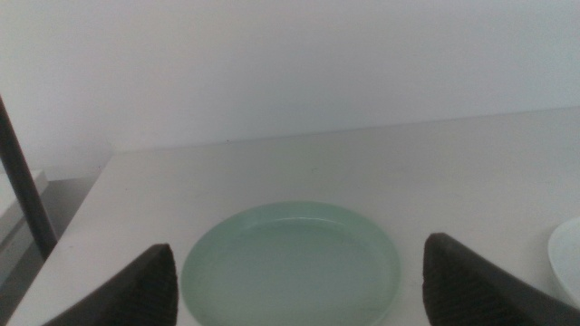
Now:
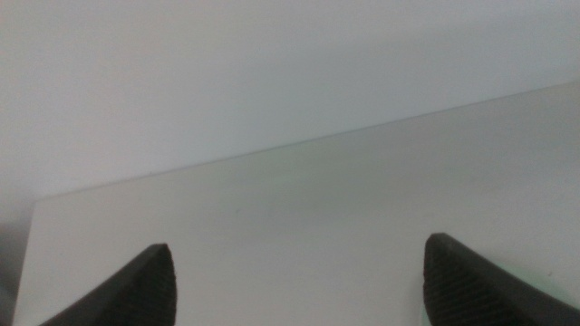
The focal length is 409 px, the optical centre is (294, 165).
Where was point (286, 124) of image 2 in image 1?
[370, 99]
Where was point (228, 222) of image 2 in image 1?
[301, 174]
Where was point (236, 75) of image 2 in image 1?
[323, 33]
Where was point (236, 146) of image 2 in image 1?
[316, 119]
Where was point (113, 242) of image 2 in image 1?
[180, 181]
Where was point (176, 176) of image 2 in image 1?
[251, 143]
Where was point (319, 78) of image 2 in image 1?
[408, 46]
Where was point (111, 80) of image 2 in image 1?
[205, 24]
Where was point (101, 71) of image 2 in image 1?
[199, 13]
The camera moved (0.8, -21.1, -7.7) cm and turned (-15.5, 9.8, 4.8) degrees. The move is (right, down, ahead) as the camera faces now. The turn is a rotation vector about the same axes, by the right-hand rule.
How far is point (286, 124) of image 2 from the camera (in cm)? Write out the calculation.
Match in image 1: (370, 99)
Lens distortion: small
Without the rotation = (370, 99) rotated by (15.5, -9.8, -4.8) degrees = (291, -25)
Shift in y = -25 − 124 = -149 px
Pixels from centre = -25 − 165 = -190 px
Depth = (focal length × move down − pixels from centre × move ahead) / shift = (409 × (-21.1) − (-190) × (-7.7)) / (-149) = (-8629.9 − 1463) / (-149) = -10092.9 / (-149) = 67.7 cm
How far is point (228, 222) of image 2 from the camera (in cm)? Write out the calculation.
Match in image 1: (301, 174)
Lens distortion: small
Without the rotation = (301, 174) rotated by (15.5, -9.8, -4.8) degrees = (225, 63)
Shift in y = 63 − 222 = -159 px
Pixels from centre = 63 − 165 = -102 px
Depth = (focal length × move down − pixels from centre × move ahead) / shift = (409 × (-21.1) − (-102) × (-7.7)) / (-159) = (-8629.9 − 785.4) / (-159) = -9415.3 / (-159) = 59.2 cm
